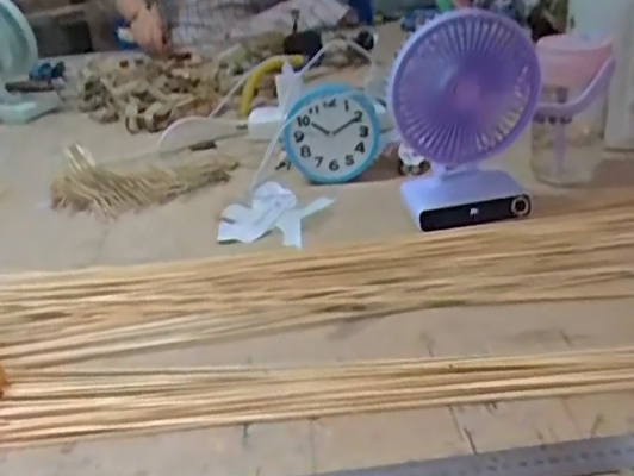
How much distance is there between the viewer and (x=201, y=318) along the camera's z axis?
2.010 ft

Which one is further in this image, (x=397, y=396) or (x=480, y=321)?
(x=480, y=321)

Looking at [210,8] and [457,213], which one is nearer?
[457,213]

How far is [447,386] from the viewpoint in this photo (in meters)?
0.500

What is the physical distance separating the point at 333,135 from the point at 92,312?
358mm

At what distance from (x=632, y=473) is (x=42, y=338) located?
48.3 cm

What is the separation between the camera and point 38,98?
1251 mm

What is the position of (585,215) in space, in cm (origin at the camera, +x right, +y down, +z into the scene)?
(28.3, -2.3, 70.6)

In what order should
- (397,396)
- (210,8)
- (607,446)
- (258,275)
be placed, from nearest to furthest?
(607,446)
(397,396)
(258,275)
(210,8)

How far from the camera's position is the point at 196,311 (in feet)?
2.035

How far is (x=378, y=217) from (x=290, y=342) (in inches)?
8.23

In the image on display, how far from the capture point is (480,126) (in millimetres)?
703

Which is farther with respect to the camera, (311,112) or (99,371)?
(311,112)

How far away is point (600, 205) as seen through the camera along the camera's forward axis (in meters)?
0.730

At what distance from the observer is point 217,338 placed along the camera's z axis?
587mm

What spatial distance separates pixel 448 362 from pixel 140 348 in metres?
0.264

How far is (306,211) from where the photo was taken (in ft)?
2.545

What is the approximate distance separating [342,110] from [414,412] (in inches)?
16.83

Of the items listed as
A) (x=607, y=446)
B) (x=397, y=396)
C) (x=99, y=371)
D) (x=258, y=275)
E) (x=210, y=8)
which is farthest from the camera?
(x=210, y=8)

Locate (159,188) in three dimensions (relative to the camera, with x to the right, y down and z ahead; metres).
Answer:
(-0.202, -0.063, 0.857)

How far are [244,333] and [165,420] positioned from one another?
114 millimetres

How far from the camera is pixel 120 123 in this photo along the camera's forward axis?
3.578ft

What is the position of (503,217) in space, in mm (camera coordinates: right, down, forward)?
(198, -22, 713)
